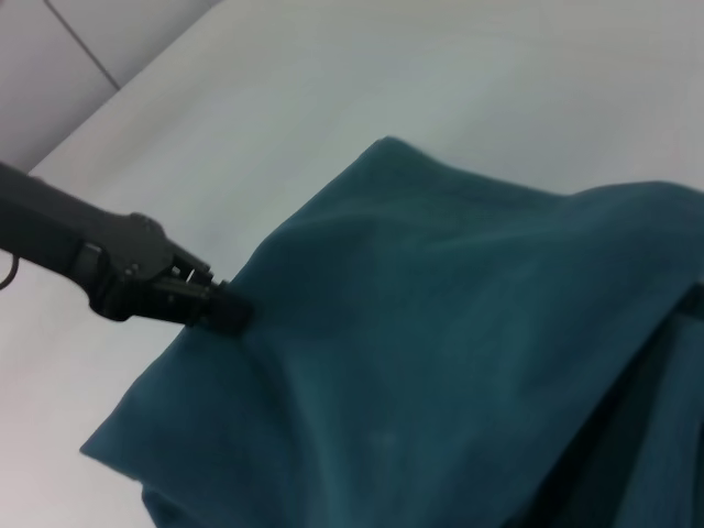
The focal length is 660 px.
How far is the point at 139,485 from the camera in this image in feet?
1.201

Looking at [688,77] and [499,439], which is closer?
[499,439]

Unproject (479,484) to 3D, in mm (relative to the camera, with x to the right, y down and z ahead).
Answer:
(48, 88, 271)

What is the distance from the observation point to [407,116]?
46.4cm

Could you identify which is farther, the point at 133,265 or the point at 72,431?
the point at 72,431

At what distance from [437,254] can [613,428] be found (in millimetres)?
126

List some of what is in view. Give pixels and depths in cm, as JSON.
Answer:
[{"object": "shirt", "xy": [440, 364], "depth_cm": 31.3}]

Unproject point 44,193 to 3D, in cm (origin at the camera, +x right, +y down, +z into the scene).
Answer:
(-15.2, -3.6, 32.5)

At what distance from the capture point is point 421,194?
0.404 m

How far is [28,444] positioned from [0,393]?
0.207 feet

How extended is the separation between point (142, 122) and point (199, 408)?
0.357 meters

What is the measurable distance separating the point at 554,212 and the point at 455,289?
68mm

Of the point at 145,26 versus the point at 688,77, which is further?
the point at 145,26

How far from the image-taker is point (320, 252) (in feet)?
1.270

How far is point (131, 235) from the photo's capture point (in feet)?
1.106

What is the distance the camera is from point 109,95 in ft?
2.321

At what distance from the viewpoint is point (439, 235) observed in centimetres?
36.6

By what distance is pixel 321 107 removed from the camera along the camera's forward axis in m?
0.516
